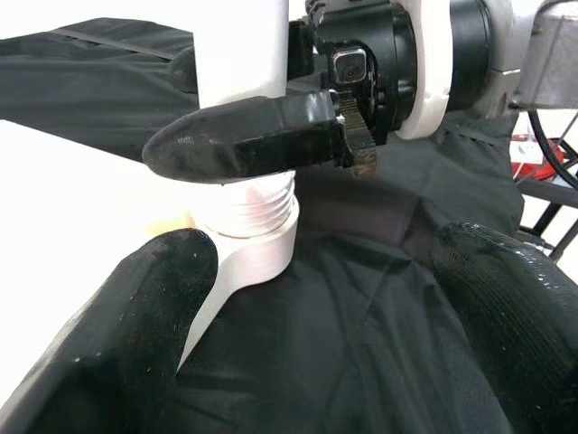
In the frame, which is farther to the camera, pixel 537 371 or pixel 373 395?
pixel 373 395

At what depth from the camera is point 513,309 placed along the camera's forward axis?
6.6 centimetres

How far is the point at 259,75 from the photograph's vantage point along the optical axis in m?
0.124

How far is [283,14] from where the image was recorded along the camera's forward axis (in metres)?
0.117

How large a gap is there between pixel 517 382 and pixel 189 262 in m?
0.071

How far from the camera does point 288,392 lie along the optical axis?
0.541 ft

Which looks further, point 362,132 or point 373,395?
point 373,395

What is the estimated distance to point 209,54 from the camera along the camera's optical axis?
0.124 metres

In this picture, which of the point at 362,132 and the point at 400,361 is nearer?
the point at 362,132

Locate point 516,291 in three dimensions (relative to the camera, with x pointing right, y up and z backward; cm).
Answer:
(4.2, -1.4, -6.7)

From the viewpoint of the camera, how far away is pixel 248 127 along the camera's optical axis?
0.103 metres

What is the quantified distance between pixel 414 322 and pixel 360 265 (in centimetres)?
4.7

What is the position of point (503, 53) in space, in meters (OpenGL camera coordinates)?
(0.073, 0.056, -0.122)

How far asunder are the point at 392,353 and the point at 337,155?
4.69 inches

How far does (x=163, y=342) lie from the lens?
0.226ft

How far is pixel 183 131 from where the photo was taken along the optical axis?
10.8 centimetres

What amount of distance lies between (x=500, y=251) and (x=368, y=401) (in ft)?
0.386

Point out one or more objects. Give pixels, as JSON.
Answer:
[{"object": "corner socket", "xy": [263, 257]}]
